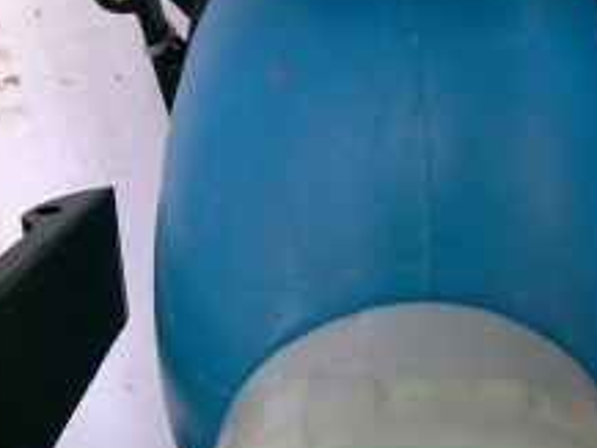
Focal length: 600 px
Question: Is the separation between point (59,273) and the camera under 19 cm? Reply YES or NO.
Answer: YES.

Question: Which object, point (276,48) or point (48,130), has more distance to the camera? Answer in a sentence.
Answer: That would be point (48,130).

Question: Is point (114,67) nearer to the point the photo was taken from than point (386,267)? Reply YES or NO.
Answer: NO.

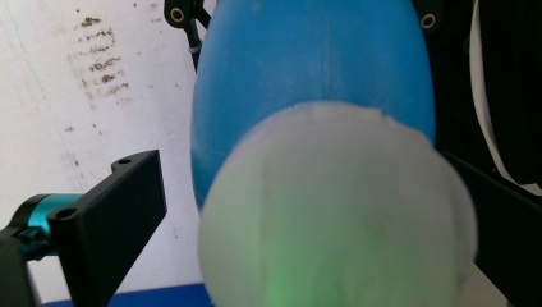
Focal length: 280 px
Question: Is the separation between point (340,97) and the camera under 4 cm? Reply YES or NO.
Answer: NO.

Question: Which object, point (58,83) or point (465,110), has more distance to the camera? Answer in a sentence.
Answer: That would be point (465,110).

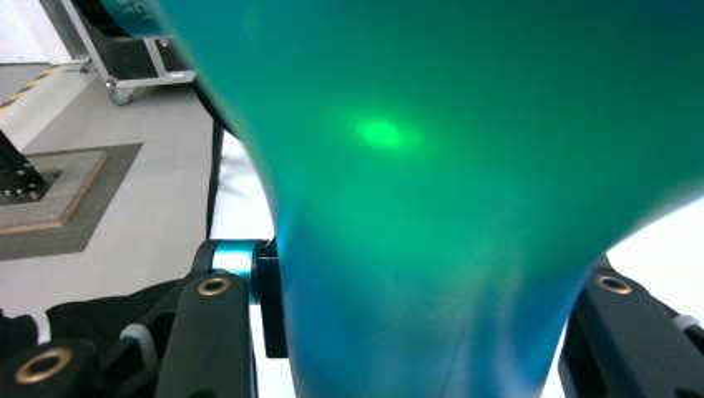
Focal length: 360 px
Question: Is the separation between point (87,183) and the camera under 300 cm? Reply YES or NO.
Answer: YES.

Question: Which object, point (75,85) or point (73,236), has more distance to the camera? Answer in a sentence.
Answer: That would be point (75,85).

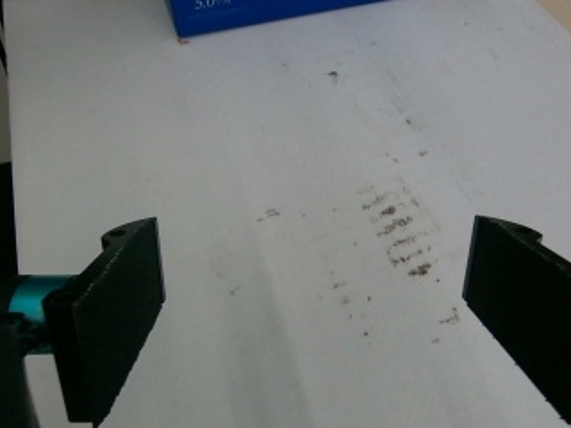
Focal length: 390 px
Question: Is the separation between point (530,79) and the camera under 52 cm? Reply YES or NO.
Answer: YES.

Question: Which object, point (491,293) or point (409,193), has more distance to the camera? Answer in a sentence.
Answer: That would be point (409,193).

